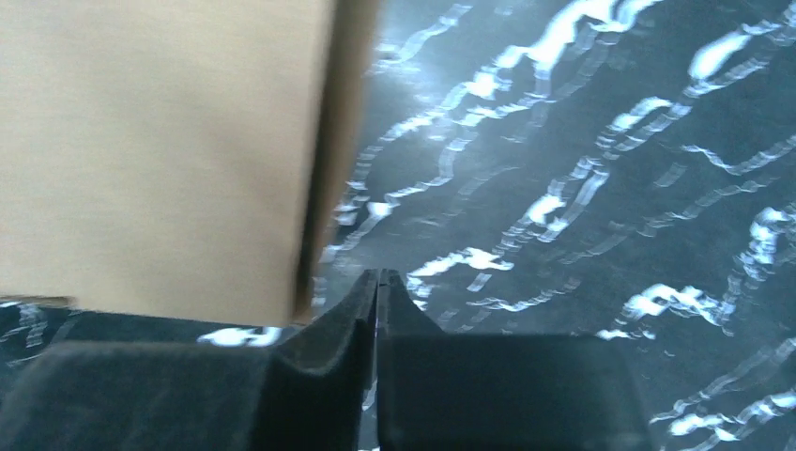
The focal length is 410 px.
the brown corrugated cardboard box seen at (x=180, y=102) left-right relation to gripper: left
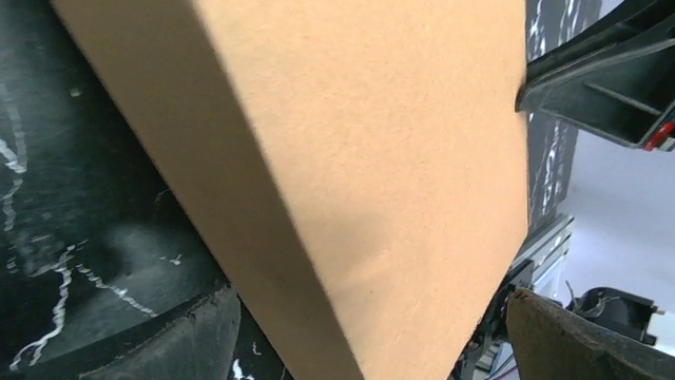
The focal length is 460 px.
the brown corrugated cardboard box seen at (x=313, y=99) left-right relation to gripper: left
